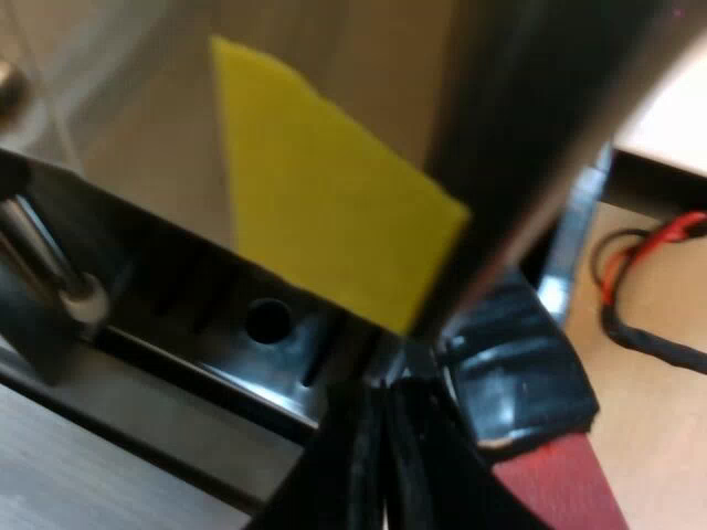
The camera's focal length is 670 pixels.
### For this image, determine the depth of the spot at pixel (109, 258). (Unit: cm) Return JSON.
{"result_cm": 24}

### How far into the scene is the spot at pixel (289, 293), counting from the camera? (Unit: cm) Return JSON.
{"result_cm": 27}

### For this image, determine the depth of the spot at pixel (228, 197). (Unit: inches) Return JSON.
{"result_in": 3}

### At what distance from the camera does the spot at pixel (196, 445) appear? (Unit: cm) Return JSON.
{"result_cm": 24}

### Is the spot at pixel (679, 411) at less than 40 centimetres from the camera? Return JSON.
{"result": true}

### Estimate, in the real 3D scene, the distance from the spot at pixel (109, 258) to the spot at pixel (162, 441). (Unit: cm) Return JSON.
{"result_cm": 7}

